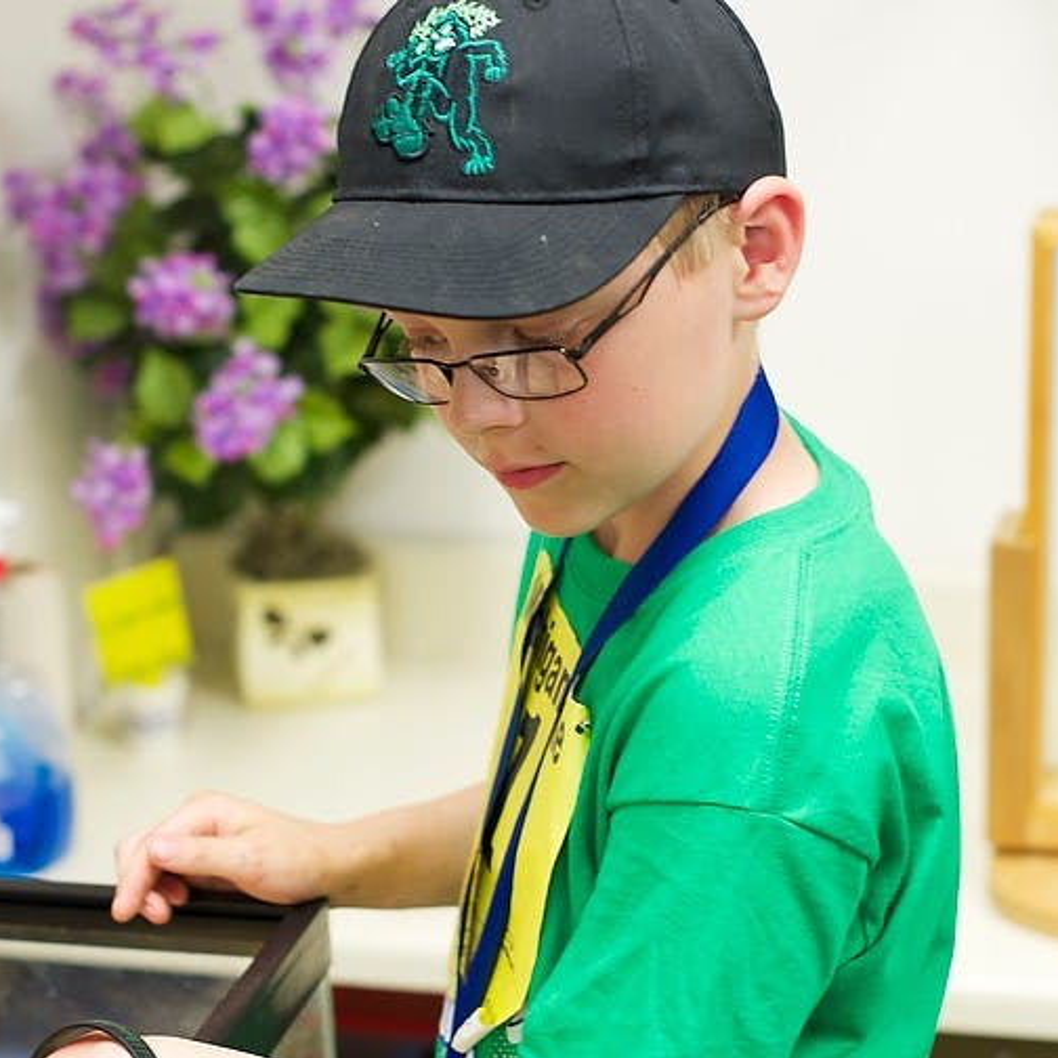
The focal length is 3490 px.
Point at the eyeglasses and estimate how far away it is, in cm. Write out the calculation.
Location: (513, 364)
Edge pixels: (395, 393), (731, 200)
Size in the image = sqrt((731 - 395)**2 + (393 - 200)**2) = 387 px
True size ~ 18.1 cm
Distance = focal length * true size / size in the image = 3490 * 18.1 / 387 = 163.2 cm
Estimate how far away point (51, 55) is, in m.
2.725
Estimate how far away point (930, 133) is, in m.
2.699
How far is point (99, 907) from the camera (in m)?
1.884
